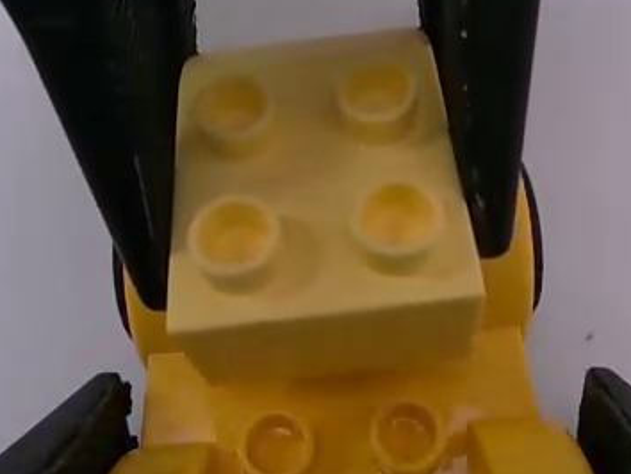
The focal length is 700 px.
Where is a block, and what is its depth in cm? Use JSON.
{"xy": [327, 261], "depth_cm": 7.3}
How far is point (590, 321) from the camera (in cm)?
11.6
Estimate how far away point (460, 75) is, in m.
0.07
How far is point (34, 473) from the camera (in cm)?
6.5
